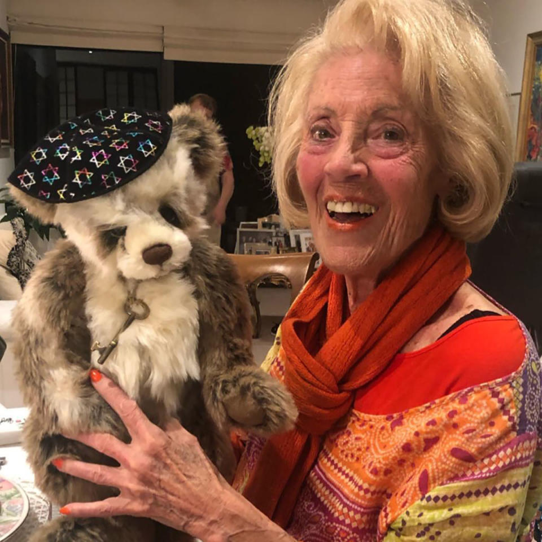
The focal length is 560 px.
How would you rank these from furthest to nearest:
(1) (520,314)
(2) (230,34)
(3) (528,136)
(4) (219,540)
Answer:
(2) (230,34)
(3) (528,136)
(1) (520,314)
(4) (219,540)

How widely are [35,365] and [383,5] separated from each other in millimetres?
708

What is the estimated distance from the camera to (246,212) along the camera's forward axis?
4.52m

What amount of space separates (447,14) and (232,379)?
618mm

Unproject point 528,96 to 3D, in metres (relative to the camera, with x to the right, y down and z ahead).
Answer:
(1.41, -0.96, 3.06)

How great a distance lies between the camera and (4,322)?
0.89m

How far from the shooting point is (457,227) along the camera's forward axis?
0.89 meters

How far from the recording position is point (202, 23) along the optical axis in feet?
13.6

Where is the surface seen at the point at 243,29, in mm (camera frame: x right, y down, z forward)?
(-207, -1829, 4223)

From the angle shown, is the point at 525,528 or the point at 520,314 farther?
the point at 520,314

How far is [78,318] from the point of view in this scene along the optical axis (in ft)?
2.47

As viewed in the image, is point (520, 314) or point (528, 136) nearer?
point (520, 314)

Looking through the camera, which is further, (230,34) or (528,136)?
(230,34)

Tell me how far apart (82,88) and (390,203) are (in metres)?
3.92

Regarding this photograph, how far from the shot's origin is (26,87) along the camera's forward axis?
4.22 metres

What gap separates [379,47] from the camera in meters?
0.82

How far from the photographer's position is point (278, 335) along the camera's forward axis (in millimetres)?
1074

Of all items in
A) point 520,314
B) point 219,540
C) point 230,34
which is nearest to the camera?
point 219,540

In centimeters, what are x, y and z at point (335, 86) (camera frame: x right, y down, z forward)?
(10, -28, 84)

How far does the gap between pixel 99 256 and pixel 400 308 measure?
0.44 meters

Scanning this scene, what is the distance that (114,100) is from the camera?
4.18 metres

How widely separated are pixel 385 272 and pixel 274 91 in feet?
1.59

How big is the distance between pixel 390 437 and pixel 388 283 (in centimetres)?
23
